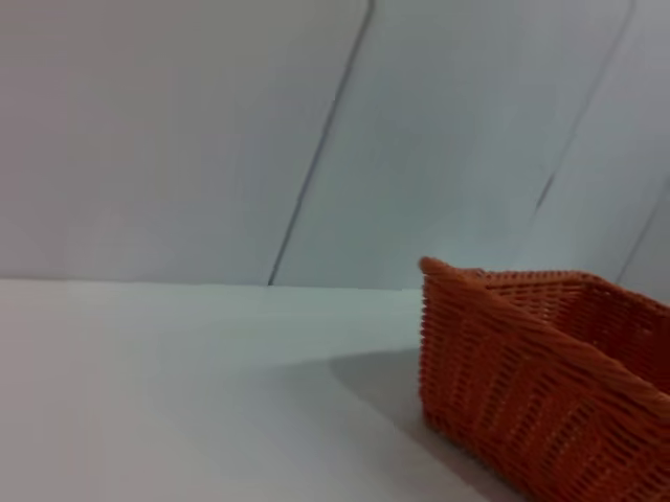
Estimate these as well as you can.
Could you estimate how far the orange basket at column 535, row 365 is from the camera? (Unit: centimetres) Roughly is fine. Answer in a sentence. By my estimate, the orange basket at column 535, row 365 is 36 centimeters from the camera.
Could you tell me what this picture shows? An orange-red woven basket sits on a plain white surface in front of pale grey panels.
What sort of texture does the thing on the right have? It has a woven, wicker-like texture.
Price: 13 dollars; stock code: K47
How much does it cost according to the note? 13 dollars
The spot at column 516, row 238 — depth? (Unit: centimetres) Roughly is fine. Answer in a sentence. Measured from the camera, the spot at column 516, row 238 is 77 centimeters away.
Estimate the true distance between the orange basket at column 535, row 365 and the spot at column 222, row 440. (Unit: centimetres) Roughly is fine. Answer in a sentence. The Euclidean distance from the orange basket at column 535, row 365 to the spot at column 222, row 440 measures 18 centimeters.
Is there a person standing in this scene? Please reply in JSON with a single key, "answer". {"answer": "no"}
